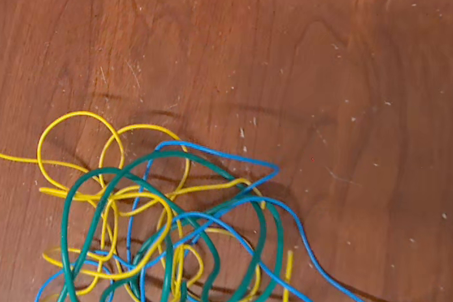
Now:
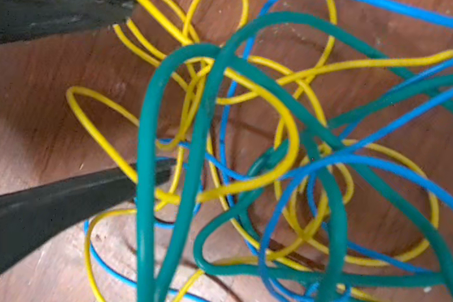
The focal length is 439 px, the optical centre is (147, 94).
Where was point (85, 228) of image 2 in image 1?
out of view
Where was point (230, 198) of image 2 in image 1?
[122, 271]
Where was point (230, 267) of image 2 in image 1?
out of view
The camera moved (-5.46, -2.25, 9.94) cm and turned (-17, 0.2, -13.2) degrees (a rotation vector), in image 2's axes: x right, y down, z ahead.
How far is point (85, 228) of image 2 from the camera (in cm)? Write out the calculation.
Same point in image 1: out of view, so can't triangulate
Depth by eye ≈ 16.8 cm
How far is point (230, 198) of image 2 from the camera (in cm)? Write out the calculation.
Same point in image 1: (122, 271)
Lens distortion: small, but non-square pixels can throw off triangulation
Depth by eye ≈ 15.3 cm
